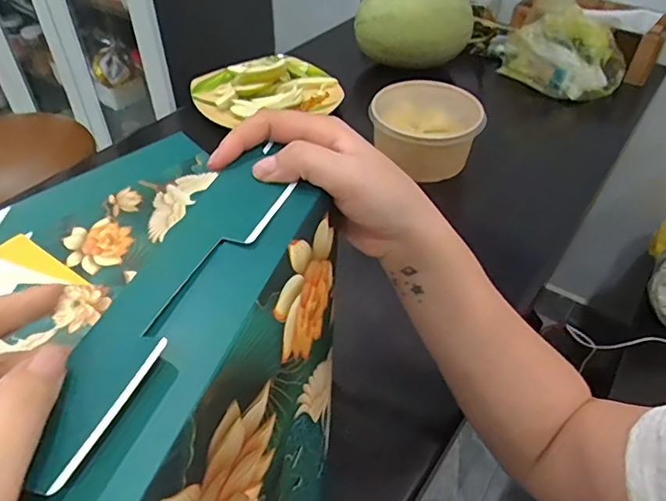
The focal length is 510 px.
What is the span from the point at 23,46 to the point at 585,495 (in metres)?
1.778

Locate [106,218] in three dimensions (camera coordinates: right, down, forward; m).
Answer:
(-0.274, -0.039, 0.620)

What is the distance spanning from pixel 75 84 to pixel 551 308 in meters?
1.452

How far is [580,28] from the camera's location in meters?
0.846

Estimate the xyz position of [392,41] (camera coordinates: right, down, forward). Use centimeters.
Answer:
(9.5, -33.1, 81.1)

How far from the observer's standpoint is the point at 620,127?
3.573 ft

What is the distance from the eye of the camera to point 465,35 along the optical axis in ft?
2.883

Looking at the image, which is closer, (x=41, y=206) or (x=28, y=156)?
(x=41, y=206)

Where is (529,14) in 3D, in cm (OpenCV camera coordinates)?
(35.0, -42.0, 91.4)

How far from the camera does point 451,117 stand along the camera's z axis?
2.190 feet

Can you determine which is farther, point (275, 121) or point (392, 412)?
point (392, 412)

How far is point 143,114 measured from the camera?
55.94 inches

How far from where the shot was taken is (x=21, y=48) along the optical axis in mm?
1530

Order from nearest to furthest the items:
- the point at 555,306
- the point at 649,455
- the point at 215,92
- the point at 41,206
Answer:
the point at 649,455
the point at 41,206
the point at 215,92
the point at 555,306

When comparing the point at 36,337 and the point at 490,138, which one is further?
the point at 490,138

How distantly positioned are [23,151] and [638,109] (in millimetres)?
1261

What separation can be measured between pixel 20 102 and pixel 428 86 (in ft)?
5.159

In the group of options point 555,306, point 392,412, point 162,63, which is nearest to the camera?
point 392,412

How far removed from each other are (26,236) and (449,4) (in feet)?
2.270

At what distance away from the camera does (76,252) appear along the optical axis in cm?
57.8

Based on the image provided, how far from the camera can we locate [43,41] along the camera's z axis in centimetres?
144.6

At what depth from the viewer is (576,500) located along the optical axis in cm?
34.4

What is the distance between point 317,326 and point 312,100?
1.878 feet
